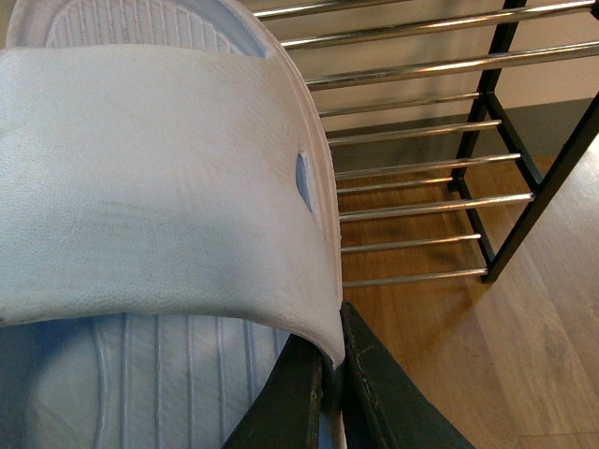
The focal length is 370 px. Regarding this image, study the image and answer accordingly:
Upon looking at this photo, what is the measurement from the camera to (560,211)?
604 mm

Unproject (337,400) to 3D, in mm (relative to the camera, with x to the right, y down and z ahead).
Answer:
(8, 38, 81)

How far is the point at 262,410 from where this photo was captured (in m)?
0.062

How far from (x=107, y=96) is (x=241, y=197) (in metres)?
0.036

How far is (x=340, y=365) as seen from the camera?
7.8 cm

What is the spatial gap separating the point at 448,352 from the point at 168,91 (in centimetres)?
52.4

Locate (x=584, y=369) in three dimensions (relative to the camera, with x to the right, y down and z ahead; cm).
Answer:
(36.5, 18.1, 47.4)

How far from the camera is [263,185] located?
0.076m

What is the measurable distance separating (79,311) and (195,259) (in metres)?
0.019

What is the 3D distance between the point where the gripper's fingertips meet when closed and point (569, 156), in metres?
0.362

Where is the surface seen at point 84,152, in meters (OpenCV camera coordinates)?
(-0.039, -0.014, 0.067)

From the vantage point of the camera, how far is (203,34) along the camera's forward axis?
0.122 m

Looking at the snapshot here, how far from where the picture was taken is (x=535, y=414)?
0.452 m

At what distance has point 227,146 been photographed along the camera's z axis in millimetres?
76

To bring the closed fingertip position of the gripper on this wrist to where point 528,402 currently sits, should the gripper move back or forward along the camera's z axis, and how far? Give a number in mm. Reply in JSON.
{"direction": "forward", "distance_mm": 361}

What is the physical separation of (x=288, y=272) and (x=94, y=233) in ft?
0.113

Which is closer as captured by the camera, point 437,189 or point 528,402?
point 528,402

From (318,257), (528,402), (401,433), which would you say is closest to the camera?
(401,433)

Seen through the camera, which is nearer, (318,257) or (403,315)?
(318,257)

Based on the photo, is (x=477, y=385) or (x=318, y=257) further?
(x=477, y=385)

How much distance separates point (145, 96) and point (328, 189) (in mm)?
56

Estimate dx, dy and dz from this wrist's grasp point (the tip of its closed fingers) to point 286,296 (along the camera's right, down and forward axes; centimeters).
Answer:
(-1.0, -1.0, -3.0)

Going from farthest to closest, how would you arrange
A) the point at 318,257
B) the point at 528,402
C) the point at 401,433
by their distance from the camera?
the point at 528,402
the point at 318,257
the point at 401,433

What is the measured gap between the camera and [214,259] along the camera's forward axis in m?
0.064

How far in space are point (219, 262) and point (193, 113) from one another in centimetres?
3.4

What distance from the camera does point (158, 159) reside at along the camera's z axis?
2.70 inches

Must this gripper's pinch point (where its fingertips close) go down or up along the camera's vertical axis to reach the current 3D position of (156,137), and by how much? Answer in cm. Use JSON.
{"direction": "up", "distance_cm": 4.0}
